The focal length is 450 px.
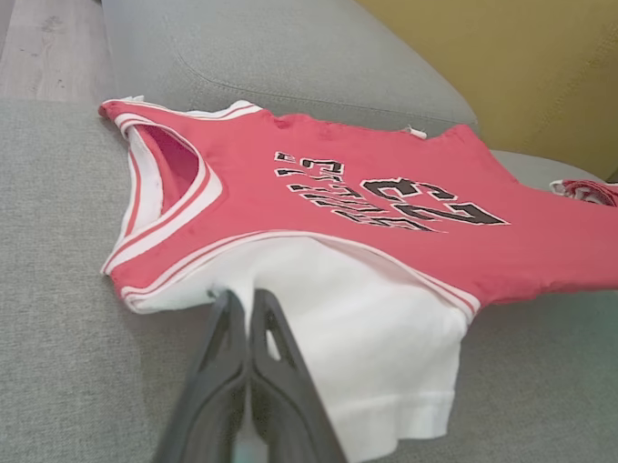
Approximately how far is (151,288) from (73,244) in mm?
79

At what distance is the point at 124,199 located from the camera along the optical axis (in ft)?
0.89

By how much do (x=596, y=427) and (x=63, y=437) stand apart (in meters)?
0.30

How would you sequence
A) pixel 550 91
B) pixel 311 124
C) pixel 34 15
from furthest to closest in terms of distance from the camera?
pixel 34 15
pixel 550 91
pixel 311 124

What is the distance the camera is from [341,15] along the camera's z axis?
2.941 feet

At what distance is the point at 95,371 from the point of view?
0.598 ft

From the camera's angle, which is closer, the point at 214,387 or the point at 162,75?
the point at 214,387

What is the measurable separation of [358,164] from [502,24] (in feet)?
2.02

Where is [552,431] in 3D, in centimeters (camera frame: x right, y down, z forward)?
(13.9, 11.5, 26.4)

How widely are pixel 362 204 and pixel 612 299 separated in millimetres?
240

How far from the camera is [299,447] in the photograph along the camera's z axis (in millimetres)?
65

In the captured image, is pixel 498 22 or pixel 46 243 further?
pixel 498 22

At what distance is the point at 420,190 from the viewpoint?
0.39m

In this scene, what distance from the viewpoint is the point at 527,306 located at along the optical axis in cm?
34.1

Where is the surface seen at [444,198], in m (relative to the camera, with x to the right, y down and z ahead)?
(0.107, -0.025, 0.378)

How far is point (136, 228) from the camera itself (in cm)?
24.3

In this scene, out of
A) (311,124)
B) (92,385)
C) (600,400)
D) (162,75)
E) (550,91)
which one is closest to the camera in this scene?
(92,385)

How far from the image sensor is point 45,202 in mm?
247

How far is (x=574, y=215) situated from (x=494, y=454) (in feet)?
0.70

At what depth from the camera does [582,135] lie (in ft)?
2.74

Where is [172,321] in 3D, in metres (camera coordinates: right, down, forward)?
(-0.069, 0.046, 0.216)

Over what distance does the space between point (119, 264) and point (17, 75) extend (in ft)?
3.50
